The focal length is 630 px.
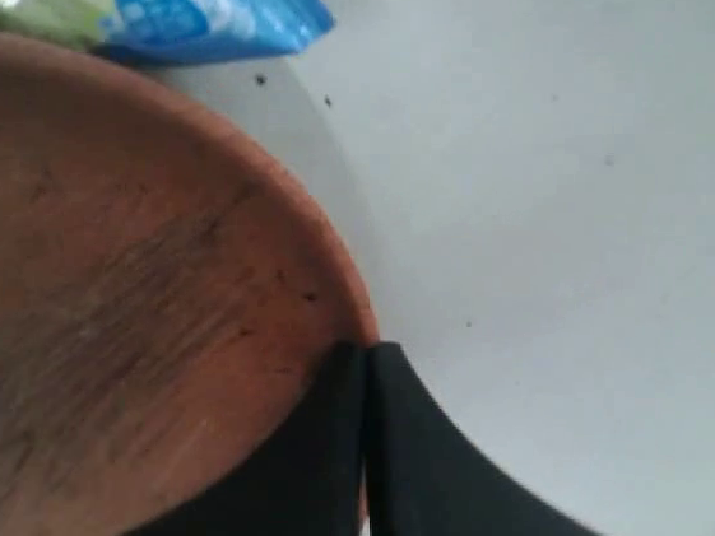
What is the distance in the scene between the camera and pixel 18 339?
0.119 m

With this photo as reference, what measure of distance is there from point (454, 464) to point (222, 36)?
0.219 ft

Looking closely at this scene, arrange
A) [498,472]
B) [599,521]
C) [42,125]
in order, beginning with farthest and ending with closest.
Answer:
[599,521], [42,125], [498,472]

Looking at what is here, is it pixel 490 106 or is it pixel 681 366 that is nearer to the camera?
pixel 490 106

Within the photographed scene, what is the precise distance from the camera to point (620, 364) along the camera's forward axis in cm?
13.7

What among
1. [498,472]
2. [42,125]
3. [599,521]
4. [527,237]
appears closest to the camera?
[498,472]

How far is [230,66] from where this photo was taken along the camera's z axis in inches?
4.40

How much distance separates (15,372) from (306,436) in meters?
0.070

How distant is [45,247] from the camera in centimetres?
11.3

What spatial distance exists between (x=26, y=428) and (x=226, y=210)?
6.0 centimetres

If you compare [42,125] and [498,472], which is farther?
[42,125]

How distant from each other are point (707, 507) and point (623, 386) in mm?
40

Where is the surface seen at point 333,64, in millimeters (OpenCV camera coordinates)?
(-4, -37, 112)

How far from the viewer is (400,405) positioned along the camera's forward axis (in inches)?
3.64

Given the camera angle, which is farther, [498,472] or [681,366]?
[681,366]

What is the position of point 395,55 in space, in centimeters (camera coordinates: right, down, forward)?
(0.7, -3.8, 11.1)

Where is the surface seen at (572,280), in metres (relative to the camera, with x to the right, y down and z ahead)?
(0.044, 0.002, 0.129)

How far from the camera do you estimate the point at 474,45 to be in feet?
0.366

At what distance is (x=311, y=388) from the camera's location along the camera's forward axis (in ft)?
0.319

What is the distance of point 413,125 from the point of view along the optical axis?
11.6 centimetres

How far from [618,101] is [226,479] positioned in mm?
96

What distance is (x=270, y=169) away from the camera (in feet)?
0.369

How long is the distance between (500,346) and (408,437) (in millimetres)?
56
